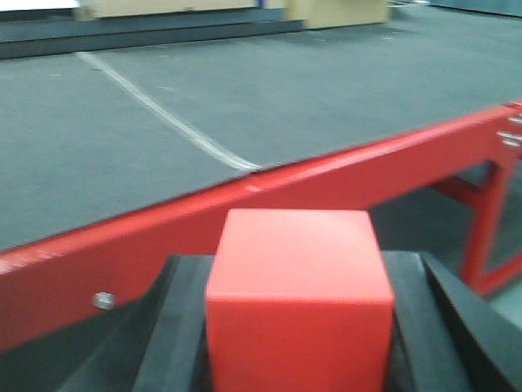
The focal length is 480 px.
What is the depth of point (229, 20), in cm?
154.2
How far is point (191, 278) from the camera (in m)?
0.10
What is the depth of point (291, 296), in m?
0.08
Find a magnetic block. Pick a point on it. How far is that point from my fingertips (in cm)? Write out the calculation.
Where the fingertips would meet: at (292, 273), depth: about 12.0 cm
Magnetic block: at (300, 301), depth: about 8.4 cm
Forward = object depth - fingertip depth = 8.4 - 12.0 = -3.6 cm
Right of the fingertips: about 0.1 cm
Down from the fingertips: about -0.4 cm
Total distance = sqrt(forward^2 + right^2 + down^2) = sqrt((-3.6)^2 + 0.1^2 + (-0.4)^2) = 3.6 cm
